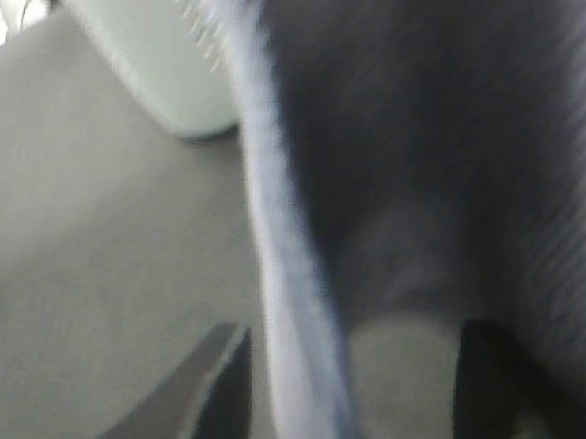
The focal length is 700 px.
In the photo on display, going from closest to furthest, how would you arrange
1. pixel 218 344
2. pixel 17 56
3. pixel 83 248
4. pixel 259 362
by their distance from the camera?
1. pixel 218 344
2. pixel 259 362
3. pixel 83 248
4. pixel 17 56

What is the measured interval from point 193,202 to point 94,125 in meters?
0.145

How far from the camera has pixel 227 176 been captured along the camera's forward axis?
1.499 ft

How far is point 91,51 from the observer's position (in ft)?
2.068

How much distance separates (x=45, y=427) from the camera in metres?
0.385

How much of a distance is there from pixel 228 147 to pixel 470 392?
0.383 meters

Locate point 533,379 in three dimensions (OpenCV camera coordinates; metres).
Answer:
(0.033, 0.022, 0.094)

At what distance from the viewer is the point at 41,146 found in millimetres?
558

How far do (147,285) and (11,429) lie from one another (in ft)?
0.329

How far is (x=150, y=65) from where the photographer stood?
440 millimetres

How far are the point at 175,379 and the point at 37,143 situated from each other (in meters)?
0.507

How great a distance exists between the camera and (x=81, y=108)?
1.882 ft

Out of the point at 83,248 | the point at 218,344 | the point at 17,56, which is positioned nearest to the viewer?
the point at 218,344

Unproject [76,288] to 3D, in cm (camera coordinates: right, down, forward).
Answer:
(-13.1, 4.2, 44.2)

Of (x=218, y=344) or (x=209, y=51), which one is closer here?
(x=218, y=344)

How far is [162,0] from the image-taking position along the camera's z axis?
405 millimetres

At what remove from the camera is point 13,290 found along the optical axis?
1.519 feet

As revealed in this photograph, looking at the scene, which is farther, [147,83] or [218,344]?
[147,83]

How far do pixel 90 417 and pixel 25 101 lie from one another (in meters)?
0.331

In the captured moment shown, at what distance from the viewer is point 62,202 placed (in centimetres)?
50.3

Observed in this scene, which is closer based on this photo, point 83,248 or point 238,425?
point 238,425

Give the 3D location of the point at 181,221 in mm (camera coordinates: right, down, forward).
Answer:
(-69, 1, 445)

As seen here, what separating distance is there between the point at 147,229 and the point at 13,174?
15.6 cm
